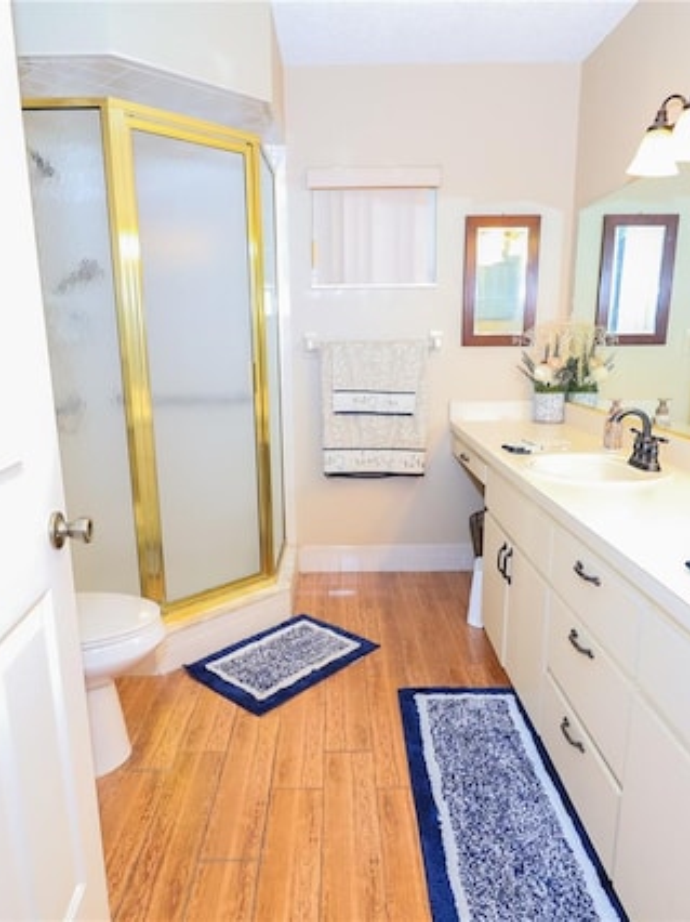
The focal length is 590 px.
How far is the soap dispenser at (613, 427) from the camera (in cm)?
211.1
